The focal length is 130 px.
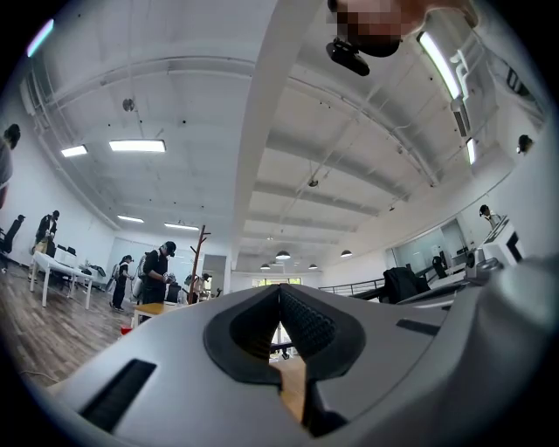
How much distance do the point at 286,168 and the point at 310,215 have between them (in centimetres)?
256.5

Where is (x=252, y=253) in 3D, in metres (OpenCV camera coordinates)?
(-1.296, 1.542, 6.452)

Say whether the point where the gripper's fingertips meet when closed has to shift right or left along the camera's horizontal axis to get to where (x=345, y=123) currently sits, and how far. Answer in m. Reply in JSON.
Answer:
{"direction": "right", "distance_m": 1.317}

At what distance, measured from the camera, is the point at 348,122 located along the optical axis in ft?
6.56

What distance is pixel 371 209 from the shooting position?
509.2 cm

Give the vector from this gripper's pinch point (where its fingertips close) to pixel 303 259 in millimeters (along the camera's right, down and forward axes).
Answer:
(1331, 1943, 6818)

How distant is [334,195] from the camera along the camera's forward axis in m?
4.32

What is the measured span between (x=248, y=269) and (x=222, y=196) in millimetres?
3659

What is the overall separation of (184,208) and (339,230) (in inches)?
274.86

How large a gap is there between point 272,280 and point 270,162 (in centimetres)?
525.5

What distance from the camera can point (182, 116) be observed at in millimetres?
1810

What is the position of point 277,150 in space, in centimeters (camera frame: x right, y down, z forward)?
(-2.9, -150.4, 253.9)

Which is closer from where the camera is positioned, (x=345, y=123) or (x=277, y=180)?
(x=345, y=123)

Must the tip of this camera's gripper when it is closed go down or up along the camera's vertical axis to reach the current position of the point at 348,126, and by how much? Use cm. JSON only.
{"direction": "up", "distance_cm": 188.0}

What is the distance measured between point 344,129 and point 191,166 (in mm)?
3697

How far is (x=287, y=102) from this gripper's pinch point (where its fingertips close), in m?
2.75

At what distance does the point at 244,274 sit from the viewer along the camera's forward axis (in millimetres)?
5831

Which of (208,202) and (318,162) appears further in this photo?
(208,202)

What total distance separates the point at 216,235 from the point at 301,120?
5.40m

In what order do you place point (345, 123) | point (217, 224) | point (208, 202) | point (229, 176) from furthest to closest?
point (217, 224), point (208, 202), point (229, 176), point (345, 123)

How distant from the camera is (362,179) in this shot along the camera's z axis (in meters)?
3.25

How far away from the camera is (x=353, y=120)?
1.81m

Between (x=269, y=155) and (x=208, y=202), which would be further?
(x=208, y=202)

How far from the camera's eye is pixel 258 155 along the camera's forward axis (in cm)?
109.3

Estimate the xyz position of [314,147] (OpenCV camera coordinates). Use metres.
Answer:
(0.790, -1.704, 2.672)

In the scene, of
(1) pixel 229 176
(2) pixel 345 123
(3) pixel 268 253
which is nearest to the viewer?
(2) pixel 345 123

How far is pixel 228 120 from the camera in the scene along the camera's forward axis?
6.813 ft
